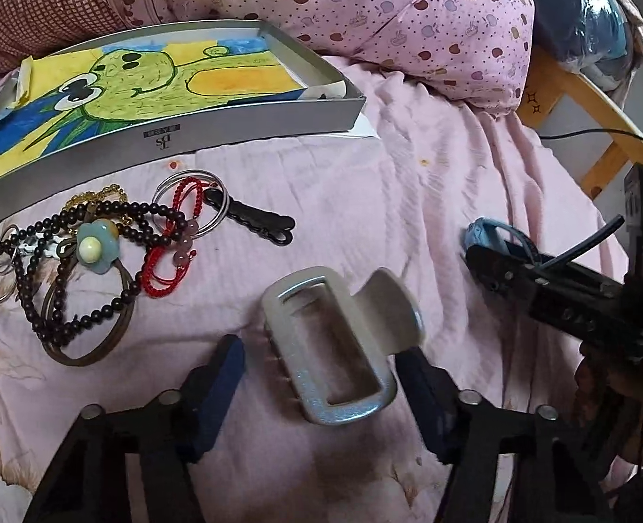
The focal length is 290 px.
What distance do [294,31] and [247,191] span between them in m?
0.312

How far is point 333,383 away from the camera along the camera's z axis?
111 mm

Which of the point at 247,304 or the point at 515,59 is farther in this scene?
the point at 515,59

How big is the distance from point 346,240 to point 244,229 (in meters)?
0.057

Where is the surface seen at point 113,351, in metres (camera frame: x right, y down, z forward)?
(-0.086, 0.036, 0.092)

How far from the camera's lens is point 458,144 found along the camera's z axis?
0.958 ft

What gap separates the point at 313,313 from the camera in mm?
124

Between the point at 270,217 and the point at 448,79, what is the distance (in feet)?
1.300

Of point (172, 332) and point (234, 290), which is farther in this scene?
point (234, 290)

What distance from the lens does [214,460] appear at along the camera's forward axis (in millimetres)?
82

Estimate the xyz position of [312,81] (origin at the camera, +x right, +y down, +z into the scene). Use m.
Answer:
(-0.009, -0.187, 0.259)

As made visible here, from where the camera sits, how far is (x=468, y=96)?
1.214ft

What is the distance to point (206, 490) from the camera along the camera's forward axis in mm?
73

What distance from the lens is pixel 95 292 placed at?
0.102 metres

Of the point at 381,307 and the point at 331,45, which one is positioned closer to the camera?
the point at 381,307

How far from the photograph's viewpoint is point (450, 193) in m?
0.225

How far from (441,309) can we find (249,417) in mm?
117
